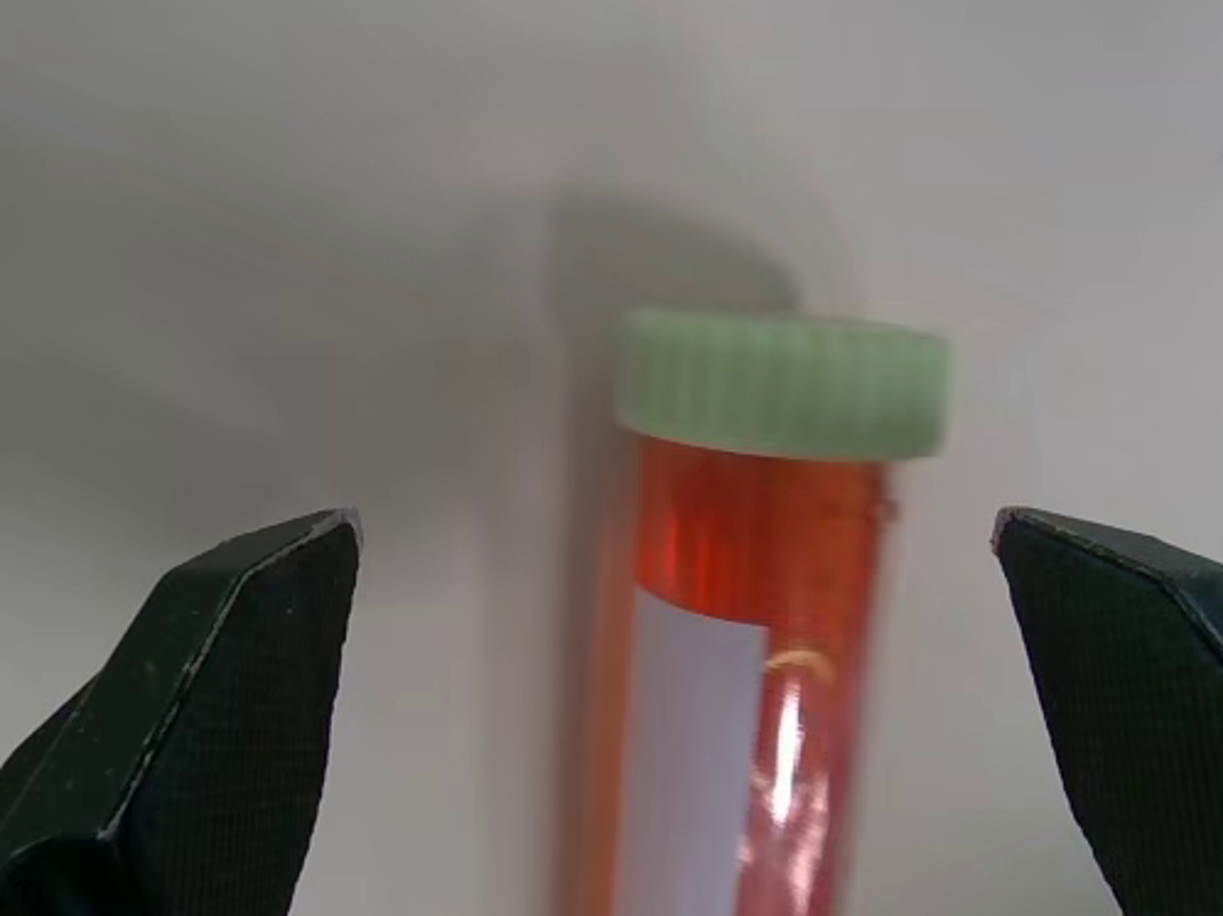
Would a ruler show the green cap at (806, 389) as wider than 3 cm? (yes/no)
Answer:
no
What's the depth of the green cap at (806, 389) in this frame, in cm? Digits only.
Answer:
9.5
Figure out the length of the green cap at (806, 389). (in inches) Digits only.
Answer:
1.4
